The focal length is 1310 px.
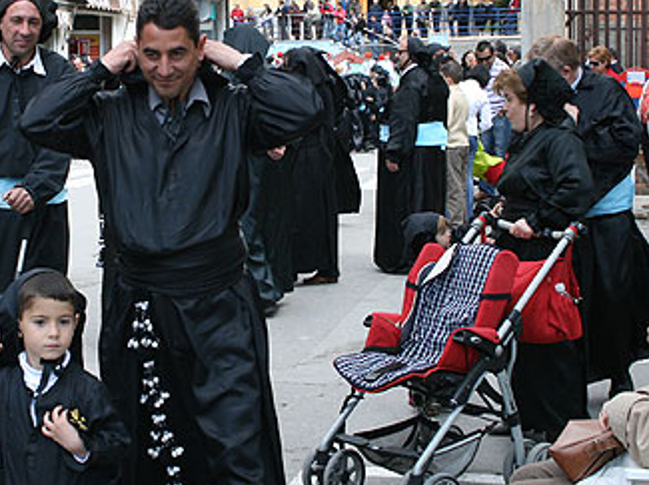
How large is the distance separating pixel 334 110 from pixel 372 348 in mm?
4774

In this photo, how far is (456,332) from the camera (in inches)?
216

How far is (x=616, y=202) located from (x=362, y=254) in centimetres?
631

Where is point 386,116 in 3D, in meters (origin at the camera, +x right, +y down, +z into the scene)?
(0.60, -1.22, 12.81)

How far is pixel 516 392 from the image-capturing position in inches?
249

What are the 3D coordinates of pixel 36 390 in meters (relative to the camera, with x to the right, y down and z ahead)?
(-0.88, 0.45, 3.96)

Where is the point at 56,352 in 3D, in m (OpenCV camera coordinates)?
(-0.82, 0.34, 3.97)

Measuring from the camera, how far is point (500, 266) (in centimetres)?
578

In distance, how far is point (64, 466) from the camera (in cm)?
387

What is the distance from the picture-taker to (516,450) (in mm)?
5845

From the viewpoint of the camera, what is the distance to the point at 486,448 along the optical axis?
21.8 ft

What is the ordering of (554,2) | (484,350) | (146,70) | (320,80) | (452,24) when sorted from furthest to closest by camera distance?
(452,24) → (554,2) → (320,80) → (484,350) → (146,70)

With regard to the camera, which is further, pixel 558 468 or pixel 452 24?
pixel 452 24

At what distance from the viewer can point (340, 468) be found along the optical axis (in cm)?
565

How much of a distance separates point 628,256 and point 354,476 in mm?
2001

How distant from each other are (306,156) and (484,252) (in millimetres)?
4797

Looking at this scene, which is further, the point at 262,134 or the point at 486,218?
the point at 486,218

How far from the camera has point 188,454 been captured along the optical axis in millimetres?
4188

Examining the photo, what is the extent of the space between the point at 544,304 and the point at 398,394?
5.65ft

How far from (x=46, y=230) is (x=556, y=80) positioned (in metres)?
2.49

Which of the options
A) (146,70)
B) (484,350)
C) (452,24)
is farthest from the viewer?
(452,24)

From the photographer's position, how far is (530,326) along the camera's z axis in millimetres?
6012
